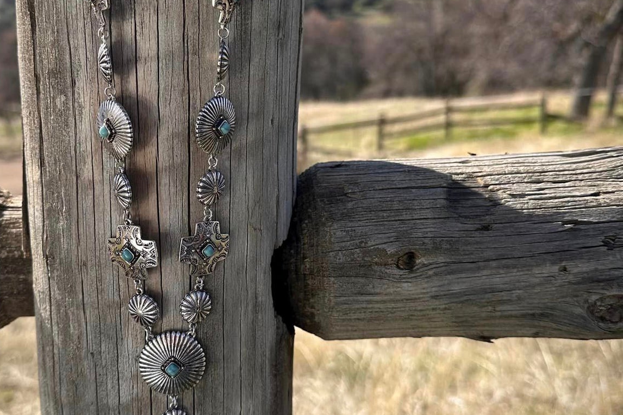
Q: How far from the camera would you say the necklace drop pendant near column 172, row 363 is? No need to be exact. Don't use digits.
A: Three hundred sixty millimetres.
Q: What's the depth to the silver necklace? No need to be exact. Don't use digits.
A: Three hundred fifty-nine millimetres.
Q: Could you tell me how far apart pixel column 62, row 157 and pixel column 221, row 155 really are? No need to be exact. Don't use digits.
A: Seventy-one millimetres.
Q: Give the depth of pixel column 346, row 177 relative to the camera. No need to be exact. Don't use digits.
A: Three hundred eighty-two millimetres.
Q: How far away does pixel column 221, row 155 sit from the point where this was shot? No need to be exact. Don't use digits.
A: Three hundred sixty millimetres.
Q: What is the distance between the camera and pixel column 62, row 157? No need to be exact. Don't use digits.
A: Three hundred sixty millimetres.
